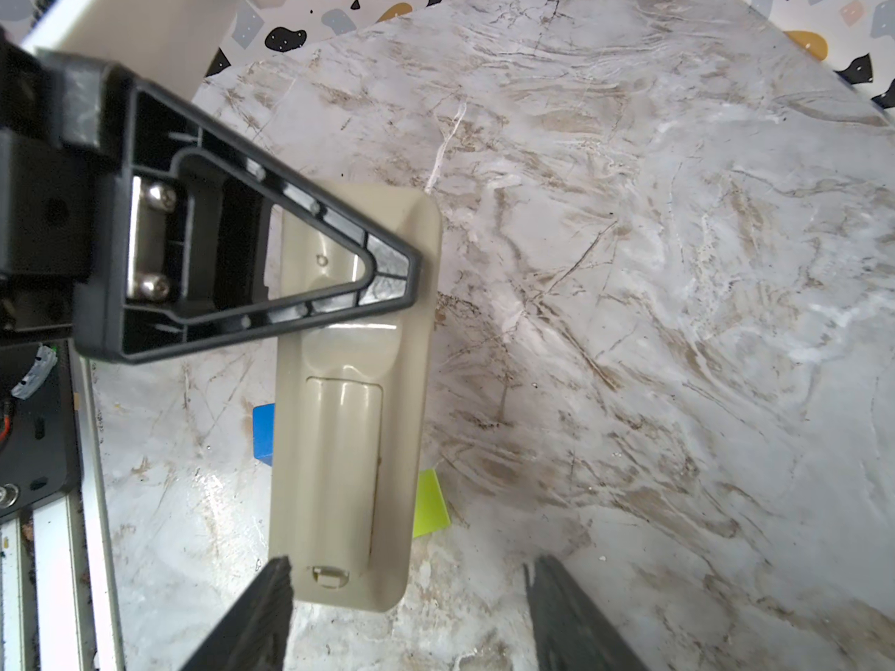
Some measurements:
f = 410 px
A shout from the camera bounces off each object. Which of the remote control at 352,394 or the yellow-green block at 431,501 sends its echo back quicker?
The remote control.

Dragging both straight at the camera, does the yellow-green block at 431,501 reach it after the remote control at 352,394?
Yes.

